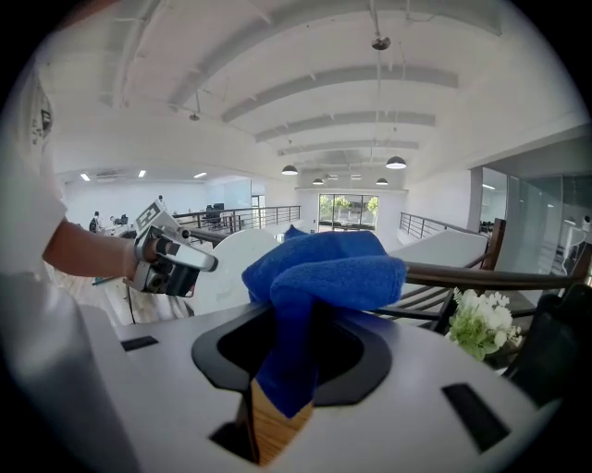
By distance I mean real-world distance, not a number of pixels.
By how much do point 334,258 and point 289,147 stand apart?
6.12 metres

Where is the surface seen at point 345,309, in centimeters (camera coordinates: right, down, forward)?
(3.4, 5.2, 8.6)

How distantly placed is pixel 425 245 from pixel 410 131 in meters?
3.76

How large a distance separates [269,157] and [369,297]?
20.252 feet

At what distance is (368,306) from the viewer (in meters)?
0.08

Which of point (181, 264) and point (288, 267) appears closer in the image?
point (288, 267)

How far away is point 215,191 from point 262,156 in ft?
10.75

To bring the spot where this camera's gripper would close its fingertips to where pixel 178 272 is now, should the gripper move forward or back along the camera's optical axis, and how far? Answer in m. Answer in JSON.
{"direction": "forward", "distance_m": 0.081}

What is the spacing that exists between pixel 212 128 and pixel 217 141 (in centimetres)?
42.1

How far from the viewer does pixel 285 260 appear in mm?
103

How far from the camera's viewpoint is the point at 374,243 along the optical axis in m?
0.10

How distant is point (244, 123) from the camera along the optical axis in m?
3.45

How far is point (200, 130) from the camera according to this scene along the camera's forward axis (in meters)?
2.85

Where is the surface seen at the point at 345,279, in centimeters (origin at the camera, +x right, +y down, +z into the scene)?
(3.2, 2.9, 8.4)

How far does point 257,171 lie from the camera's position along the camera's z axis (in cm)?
501.5

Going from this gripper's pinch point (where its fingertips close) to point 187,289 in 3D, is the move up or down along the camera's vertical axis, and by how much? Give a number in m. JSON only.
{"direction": "down", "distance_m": 0.043}

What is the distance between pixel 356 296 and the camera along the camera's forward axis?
3.21 inches

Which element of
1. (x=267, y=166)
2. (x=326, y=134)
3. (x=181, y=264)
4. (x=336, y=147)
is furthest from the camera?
(x=267, y=166)

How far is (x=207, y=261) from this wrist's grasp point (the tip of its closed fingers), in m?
0.14

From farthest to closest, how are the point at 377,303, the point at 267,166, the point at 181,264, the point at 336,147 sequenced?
1. the point at 267,166
2. the point at 336,147
3. the point at 181,264
4. the point at 377,303

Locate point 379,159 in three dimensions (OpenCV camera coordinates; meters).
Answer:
(3.580, -3.201, 5.002)

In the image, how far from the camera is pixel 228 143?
12.161ft

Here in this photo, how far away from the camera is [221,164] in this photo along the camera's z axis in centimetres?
379.1

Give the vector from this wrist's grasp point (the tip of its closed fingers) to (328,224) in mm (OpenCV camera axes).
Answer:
(1928, -653, 7814)

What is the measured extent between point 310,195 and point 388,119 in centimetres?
533.3

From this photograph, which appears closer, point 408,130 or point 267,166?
point 408,130

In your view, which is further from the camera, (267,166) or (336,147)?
(267,166)
